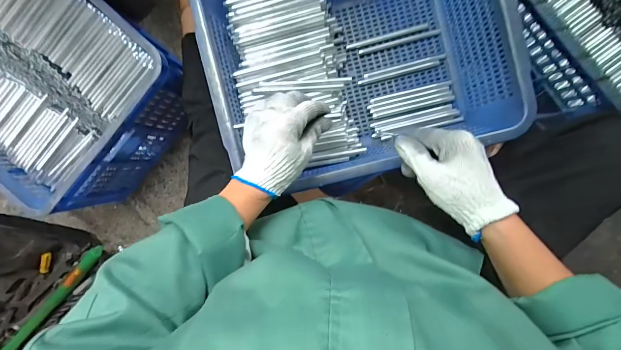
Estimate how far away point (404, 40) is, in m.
0.572
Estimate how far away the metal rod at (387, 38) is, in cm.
57.5
